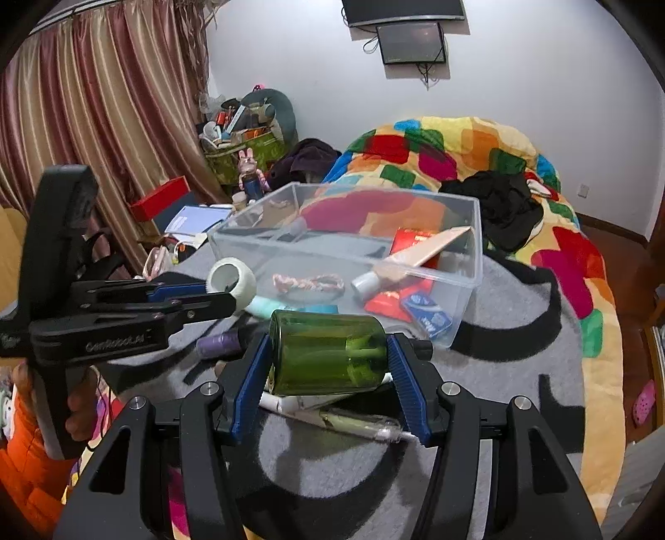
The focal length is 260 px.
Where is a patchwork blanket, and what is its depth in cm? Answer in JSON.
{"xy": [457, 150], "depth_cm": 70.1}
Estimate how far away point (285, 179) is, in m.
1.03
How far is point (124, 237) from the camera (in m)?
1.35
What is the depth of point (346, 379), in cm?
10.5
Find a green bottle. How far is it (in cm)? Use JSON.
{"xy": [328, 353], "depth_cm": 10.4}
